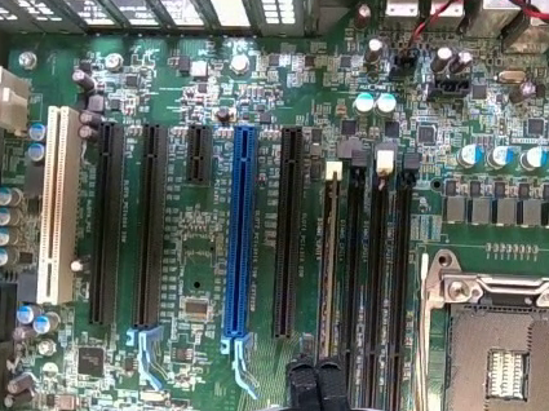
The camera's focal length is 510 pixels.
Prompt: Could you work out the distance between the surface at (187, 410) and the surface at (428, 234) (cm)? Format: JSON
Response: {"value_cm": 13.1}

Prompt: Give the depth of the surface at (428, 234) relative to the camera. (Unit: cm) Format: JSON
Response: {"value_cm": 21.8}

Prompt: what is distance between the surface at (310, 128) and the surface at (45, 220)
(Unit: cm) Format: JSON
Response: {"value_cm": 12.1}

